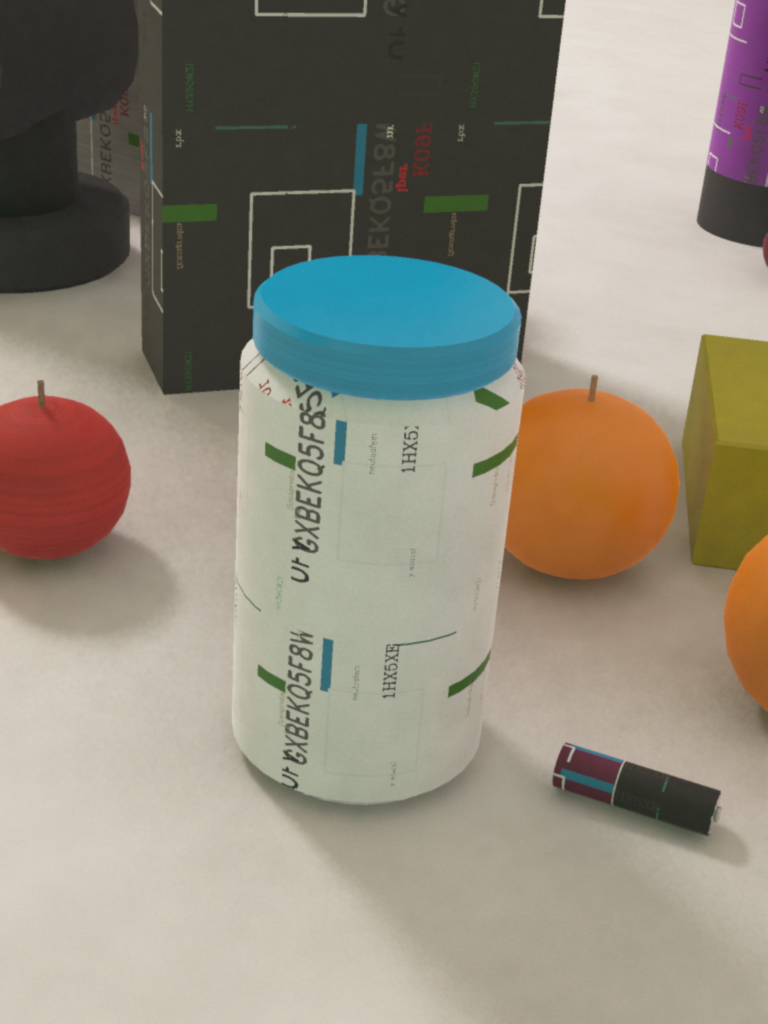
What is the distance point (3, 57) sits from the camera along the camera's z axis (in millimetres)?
732

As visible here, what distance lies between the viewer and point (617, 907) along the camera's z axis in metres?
0.419

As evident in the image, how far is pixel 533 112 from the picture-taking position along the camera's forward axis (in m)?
0.691

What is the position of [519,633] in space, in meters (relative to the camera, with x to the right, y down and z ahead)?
(0.050, 0.045, 0.540)

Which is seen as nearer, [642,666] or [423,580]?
[423,580]

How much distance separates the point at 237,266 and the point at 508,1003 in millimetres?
394

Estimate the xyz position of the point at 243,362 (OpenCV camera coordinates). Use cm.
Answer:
(-3.9, -4.2, 41.0)

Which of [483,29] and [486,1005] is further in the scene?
[483,29]

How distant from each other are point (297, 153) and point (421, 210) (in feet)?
0.225

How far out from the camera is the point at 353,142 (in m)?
0.669

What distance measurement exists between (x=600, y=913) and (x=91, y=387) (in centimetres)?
38.9

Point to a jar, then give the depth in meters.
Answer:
[371, 522], 0.396 meters

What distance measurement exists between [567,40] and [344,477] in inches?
49.35

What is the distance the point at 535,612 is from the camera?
55.4 centimetres

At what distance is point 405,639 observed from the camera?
416 millimetres

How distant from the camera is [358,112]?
2.176 feet

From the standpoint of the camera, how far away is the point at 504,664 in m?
0.522

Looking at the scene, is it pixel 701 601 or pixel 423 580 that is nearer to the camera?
pixel 423 580
